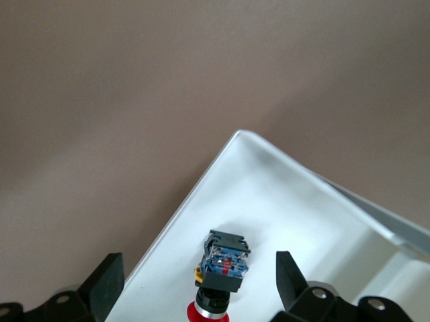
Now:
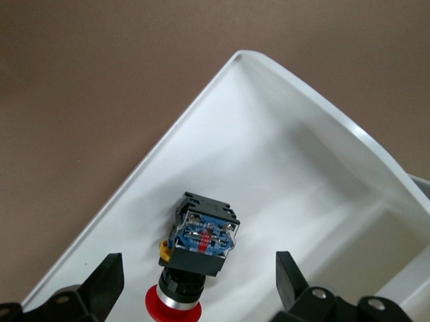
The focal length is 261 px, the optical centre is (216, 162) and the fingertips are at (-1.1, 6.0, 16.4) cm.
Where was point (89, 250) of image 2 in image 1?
[143, 278]
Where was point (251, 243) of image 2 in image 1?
[265, 265]
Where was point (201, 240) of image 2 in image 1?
[223, 266]
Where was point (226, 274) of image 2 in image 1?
[247, 291]
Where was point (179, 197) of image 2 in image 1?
[205, 234]
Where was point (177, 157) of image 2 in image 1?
[202, 206]
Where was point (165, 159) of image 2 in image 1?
[193, 208]
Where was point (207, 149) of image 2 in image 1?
[224, 198]
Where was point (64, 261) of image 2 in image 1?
[126, 288]
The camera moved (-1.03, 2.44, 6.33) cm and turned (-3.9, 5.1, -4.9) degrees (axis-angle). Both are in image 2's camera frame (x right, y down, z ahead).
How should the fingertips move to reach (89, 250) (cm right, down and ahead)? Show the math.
Same point in image 1: (143, 278)
Lens distortion: small
Corrected for the turn = (143, 278) rotated by (3.9, -5.1, 4.9) degrees = (111, 253)
Parallax in x = 111 − 89 = 22 px
Pixels from centre = 111 − 216 = -105 px
Depth = (focal length × move right − pixels from centre × move ahead) / parallax = (261 × (-1.03) − (-105) × 6.33) / 22 = (-268.83 − (-664.65)) / 22 = 395.82 / 22 = 18.0 cm
Right of the camera ≈ -8.9 cm
Down from the camera ≈ 6.2 cm
From the fingertips = (right, down, depth) − fingertips = (-8.9, 6.2, 18.0) − (-1.1, 6.0, 16.4) = (-7.8, 0.2, 1.6) cm
Between the fingers? no
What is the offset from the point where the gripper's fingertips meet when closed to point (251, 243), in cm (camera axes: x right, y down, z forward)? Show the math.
Same point in image 1: (265, 265)
Lens distortion: small
Corrected for the turn = (265, 265) rotated by (3.9, -5.1, 4.9) degrees = (233, 247)
Parallax in x = 233 − 251 = -18 px
Pixels from centre = 233 − 216 = 17 px
Depth = (focal length × move right − pixels from centre × move ahead) / parallax = (261 × (-1.03) − 17 × 6.33) / (-18) = (-268.83 − 107.61) / (-18) = -376.44 / (-18) = 20.9 cm
Right of the camera = (x − centre x) × depth / focal length = (251 − 216) × 20.9 / 261 = 2.8 cm
Down from the camera = (y − centre y) × depth / focal length = (243 − 162) × 20.9 / 261 = 6.5 cm
From the fingertips = (right, down, depth) − fingertips = (2.8, 6.5, 20.9) − (-1.1, 6.0, 16.4) = (3.9, 0.5, 4.5) cm
Between the fingers? no
